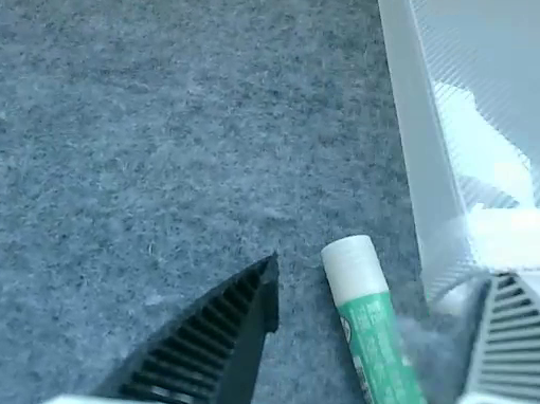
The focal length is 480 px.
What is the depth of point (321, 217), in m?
0.197
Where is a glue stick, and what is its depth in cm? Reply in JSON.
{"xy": [373, 361], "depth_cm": 16.5}
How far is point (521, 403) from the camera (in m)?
0.074
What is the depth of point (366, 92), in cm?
21.9
